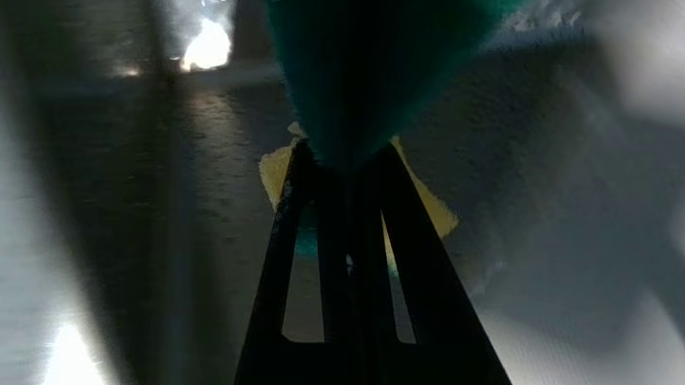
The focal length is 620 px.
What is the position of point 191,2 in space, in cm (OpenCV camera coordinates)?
(-7.6, -9.5, 30.2)

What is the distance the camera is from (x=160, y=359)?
0.210 meters

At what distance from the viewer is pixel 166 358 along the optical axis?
211 mm

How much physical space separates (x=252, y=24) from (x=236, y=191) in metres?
0.099

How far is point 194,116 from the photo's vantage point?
297mm

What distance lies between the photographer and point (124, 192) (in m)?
0.238

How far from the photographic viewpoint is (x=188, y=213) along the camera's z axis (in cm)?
25.7

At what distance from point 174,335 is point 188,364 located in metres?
0.012

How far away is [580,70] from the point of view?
353 mm

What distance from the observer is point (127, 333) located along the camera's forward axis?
0.669 feet

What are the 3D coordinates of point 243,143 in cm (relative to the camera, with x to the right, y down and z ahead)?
(-4.8, -2.3, 29.1)

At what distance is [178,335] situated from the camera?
21.9 centimetres

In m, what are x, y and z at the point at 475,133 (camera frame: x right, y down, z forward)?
(0.071, -0.032, 0.341)

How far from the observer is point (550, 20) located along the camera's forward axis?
0.354m

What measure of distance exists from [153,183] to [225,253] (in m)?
0.044
